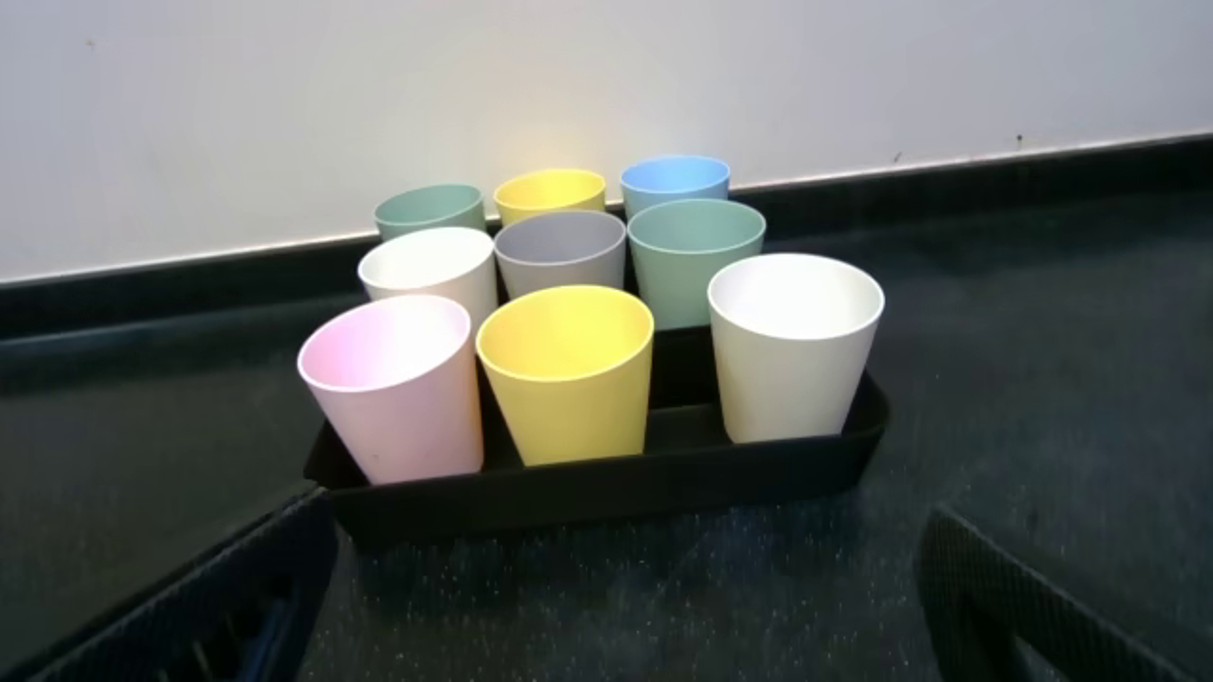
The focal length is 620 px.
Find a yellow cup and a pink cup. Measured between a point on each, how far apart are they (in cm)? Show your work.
Yellow cup: pixel (565, 338), depth ≈ 30.1 cm
Pink cup: pixel (389, 357), depth ≈ 30.0 cm
Offset across the image ≈ 8.7 cm
Depth offset = 30.1 − 30.0 = 0.1 cm
Straight-line distance = √(offset across the image² + depth offset²) = √(8.7² + 0.1²) = 8.7 cm
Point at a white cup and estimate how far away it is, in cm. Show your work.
Position in the image: (798, 304)
Edge pixels: (792, 254), (808, 435)
Span in pixels = √((808 − 792)² + (435 − 254)²) = 182 px
Physical span ≈ 8.5 cm
Distance from the camera = focal length × physical span ÷ span in pixels = 620 × 8.5 ÷ 182 = 29.0 cm
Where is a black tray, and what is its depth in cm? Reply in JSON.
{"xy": [692, 472], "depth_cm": 26.6}
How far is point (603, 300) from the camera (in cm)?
29.0
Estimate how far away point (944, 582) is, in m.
0.09
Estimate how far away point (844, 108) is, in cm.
47.1
